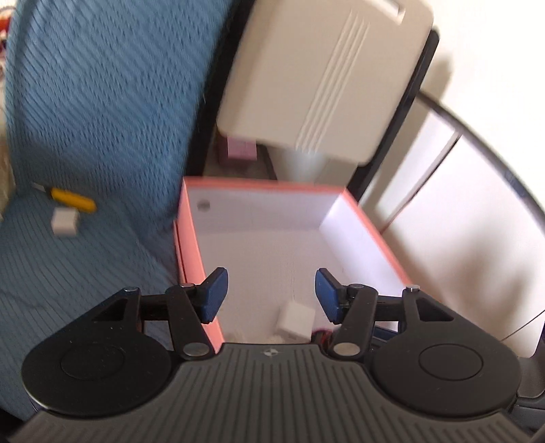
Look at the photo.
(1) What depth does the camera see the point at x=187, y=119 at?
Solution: 319 mm
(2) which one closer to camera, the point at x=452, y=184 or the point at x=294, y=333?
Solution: The point at x=294, y=333
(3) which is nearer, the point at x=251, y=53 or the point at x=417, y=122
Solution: The point at x=251, y=53
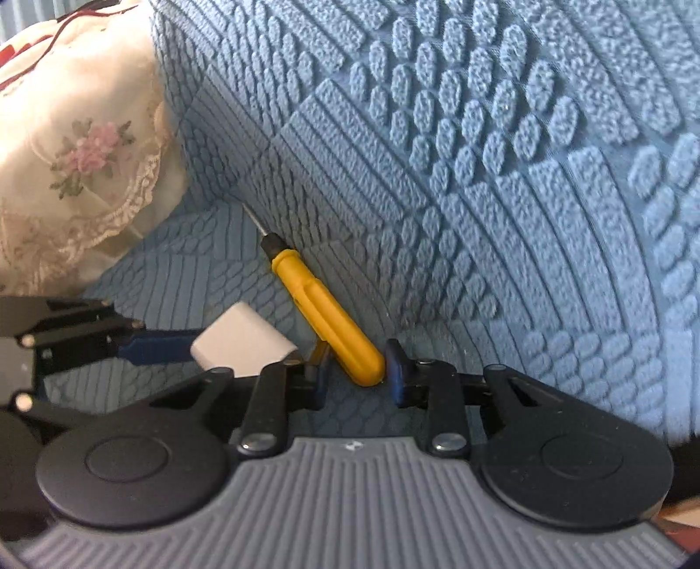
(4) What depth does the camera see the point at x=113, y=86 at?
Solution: 144 mm
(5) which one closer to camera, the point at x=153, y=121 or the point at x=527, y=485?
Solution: The point at x=527, y=485
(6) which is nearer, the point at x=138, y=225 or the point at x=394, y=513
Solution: The point at x=394, y=513
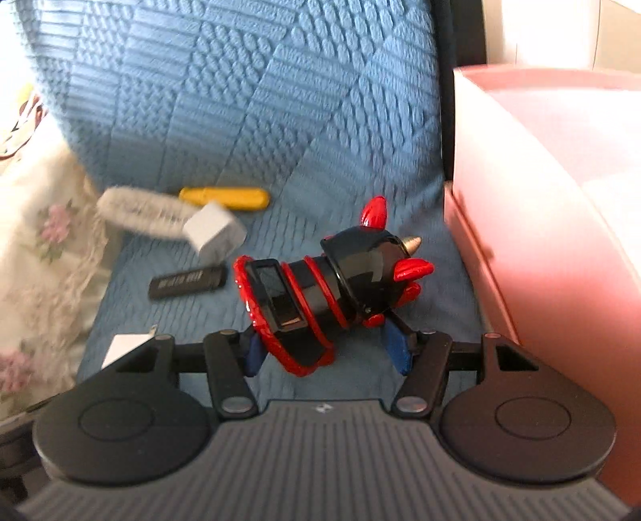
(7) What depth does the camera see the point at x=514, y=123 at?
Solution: 98 mm
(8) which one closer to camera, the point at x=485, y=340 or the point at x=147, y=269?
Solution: The point at x=485, y=340
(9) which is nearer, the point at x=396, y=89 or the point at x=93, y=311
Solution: The point at x=396, y=89
